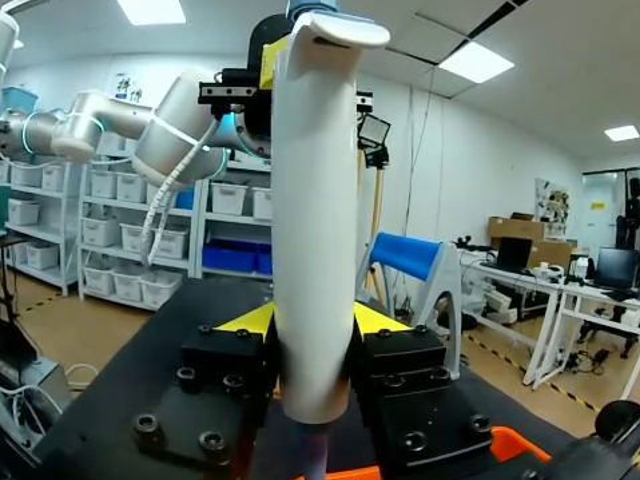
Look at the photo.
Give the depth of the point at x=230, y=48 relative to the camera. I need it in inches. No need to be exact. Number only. 90
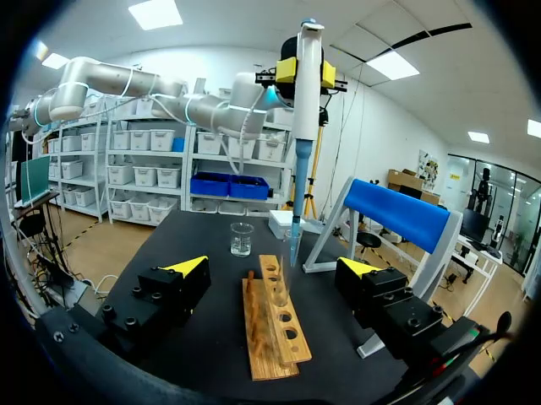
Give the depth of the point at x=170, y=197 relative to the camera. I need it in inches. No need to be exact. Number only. 79
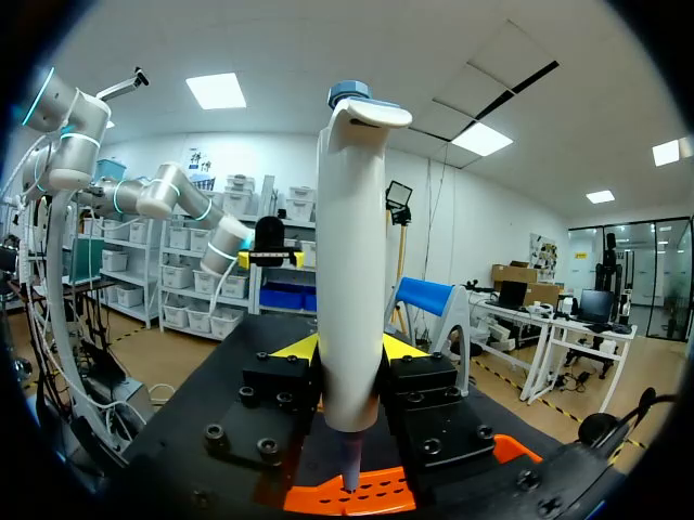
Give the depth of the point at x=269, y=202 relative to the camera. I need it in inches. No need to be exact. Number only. 83
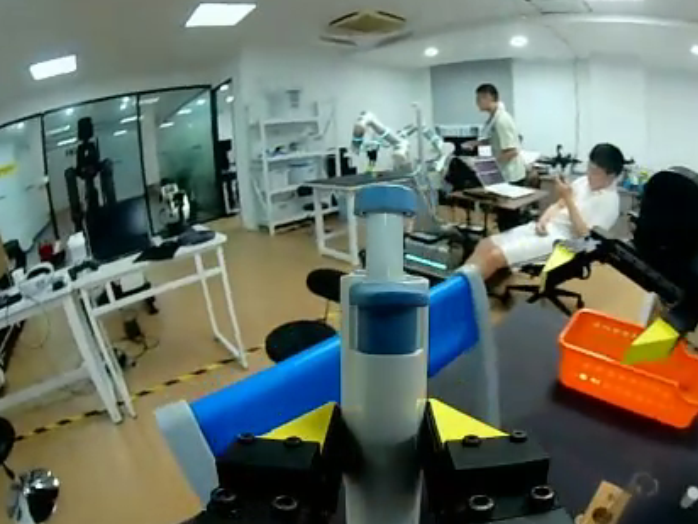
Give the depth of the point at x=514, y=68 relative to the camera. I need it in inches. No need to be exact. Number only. 182
